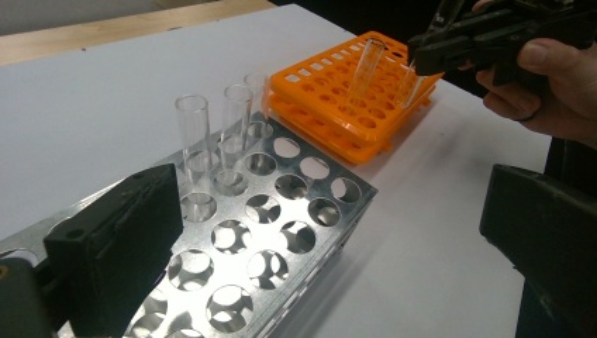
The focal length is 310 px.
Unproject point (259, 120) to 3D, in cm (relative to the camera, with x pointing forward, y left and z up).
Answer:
(19.6, 2.4, 3.1)

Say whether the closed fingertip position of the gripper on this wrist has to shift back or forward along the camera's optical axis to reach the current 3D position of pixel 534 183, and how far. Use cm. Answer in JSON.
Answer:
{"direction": "back", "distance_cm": 4.0}

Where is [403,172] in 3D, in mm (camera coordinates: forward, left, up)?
(318, -111, -5)

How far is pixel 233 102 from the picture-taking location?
15.7cm

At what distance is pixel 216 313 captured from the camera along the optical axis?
0.120 metres

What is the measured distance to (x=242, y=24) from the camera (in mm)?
483

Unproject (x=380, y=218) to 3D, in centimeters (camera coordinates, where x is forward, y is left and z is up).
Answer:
(26.8, -7.4, -4.5)

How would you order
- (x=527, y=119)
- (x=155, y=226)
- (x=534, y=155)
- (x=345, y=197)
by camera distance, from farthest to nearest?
(x=534, y=155) → (x=527, y=119) → (x=345, y=197) → (x=155, y=226)

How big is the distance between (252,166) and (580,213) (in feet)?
0.477

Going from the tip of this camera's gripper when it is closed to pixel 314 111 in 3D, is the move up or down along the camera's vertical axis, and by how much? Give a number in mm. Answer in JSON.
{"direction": "up", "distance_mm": 59}

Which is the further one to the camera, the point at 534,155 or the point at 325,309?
the point at 534,155

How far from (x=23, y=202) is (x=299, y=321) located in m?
0.206

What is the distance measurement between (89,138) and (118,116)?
0.037m

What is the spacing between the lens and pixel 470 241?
0.271 meters

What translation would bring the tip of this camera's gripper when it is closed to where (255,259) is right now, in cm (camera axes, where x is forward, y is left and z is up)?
(2.7, 3.0, -3.5)

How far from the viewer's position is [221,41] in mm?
431

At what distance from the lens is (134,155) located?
25.8cm

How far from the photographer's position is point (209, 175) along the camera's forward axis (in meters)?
0.167

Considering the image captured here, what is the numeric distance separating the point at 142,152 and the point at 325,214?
7.09 inches

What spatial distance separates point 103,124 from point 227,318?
23.6 centimetres

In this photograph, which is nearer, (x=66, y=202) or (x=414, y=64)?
(x=66, y=202)

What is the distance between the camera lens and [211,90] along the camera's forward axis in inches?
13.54

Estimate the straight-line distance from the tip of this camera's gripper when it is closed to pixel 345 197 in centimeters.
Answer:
7.8

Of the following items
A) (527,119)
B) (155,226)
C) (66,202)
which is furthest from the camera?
(527,119)

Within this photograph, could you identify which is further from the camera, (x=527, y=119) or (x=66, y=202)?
(x=527, y=119)

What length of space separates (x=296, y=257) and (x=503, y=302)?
7.67 inches

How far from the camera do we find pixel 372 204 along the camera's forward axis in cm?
27.8
